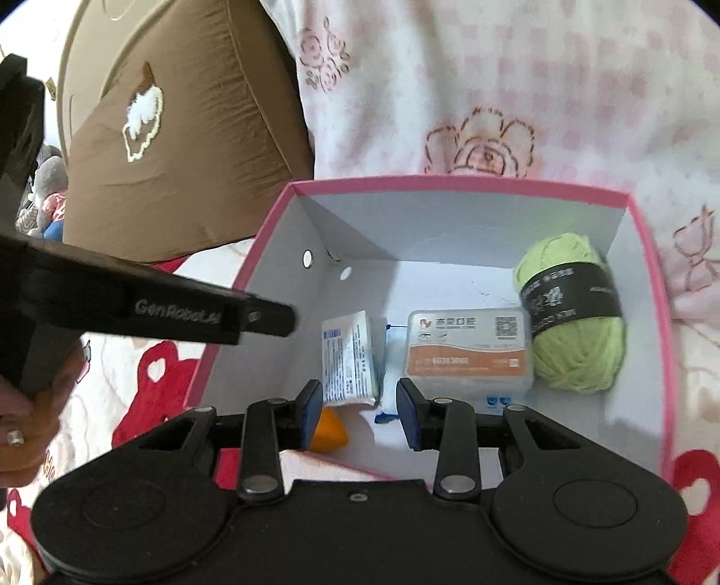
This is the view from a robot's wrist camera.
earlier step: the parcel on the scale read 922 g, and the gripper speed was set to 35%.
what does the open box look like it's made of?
it looks like it's made of cardboard.

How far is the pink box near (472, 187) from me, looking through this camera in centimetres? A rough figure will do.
22 cm

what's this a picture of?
a gripper held over an open white box with pink edges that has a few small items in it, including a ball of green yarn.

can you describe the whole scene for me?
a black gripper is reaching toward an open white box with pink edges, which sits on fabric with red and white patterns. inside are green yarn with a black band, a clear case with an orange and white label, a small pack with a barcode and something orange. behind it there's a brown cushion and some pale fabric with pink flowers.

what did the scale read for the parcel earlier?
the scale read 922 g.

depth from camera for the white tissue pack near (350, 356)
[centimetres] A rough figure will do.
27 cm

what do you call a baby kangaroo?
a joey

